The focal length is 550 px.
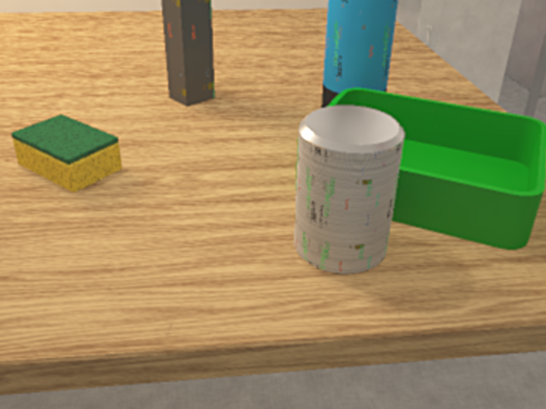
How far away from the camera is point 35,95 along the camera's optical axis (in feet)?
2.315

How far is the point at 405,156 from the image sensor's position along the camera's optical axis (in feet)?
1.887

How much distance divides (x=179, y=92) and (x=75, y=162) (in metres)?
0.219

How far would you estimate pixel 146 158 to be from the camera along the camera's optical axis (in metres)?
0.569

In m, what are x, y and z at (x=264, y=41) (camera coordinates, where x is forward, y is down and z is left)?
(0.922, -0.278, 0.014)

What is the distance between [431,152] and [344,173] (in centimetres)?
25.0

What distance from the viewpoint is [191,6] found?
2.041ft

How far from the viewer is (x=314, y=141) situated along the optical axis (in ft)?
1.215

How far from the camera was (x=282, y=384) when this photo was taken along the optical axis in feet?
4.367

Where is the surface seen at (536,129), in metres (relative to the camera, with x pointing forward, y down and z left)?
(0.540, -0.074, -0.258)

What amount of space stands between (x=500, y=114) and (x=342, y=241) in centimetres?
26.3

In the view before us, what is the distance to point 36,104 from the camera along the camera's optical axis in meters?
0.681

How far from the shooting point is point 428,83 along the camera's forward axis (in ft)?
2.513

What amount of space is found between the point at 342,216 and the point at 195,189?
0.180m

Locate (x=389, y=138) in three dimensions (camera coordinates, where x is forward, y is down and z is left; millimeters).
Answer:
(369, -44, -78)

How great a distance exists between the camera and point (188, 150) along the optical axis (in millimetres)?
584
